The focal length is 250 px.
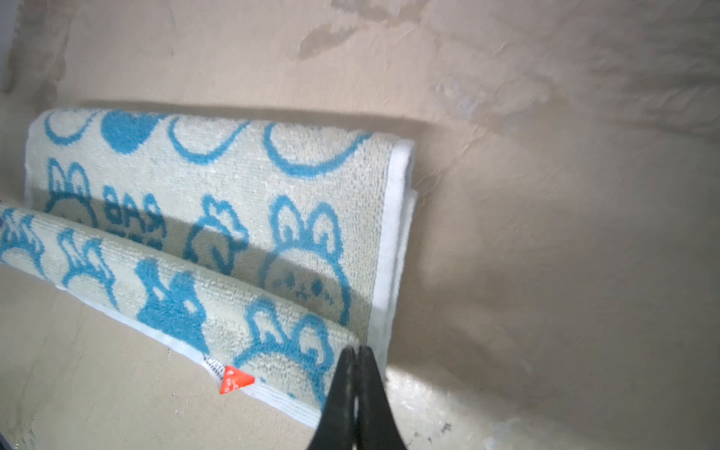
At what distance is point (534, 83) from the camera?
102 mm

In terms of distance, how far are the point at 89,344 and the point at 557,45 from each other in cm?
33.8

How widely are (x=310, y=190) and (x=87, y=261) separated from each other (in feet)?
0.44

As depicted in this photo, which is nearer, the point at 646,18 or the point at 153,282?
the point at 646,18

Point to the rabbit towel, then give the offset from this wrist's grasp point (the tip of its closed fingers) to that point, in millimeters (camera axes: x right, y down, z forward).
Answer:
(233, 163), offset (-58, -77, 28)

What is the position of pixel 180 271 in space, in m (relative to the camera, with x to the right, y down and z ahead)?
(-0.081, 0.021, 0.117)

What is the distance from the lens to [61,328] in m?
0.21

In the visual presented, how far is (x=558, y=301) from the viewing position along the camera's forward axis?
0.10 m

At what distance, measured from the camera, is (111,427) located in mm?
186

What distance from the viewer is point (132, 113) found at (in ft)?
0.48

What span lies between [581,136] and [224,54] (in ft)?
0.61

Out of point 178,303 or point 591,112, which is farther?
point 178,303

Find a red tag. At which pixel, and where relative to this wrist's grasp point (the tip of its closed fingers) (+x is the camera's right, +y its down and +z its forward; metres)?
[233, 380], offset (-0.062, 0.026, 0.036)

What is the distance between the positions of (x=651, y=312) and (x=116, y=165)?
0.867 ft

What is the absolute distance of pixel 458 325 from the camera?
0.363 feet

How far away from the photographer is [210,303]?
0.11m

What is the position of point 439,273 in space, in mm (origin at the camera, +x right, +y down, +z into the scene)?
(37, 22, 113)

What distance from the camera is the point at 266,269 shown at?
4.94 inches
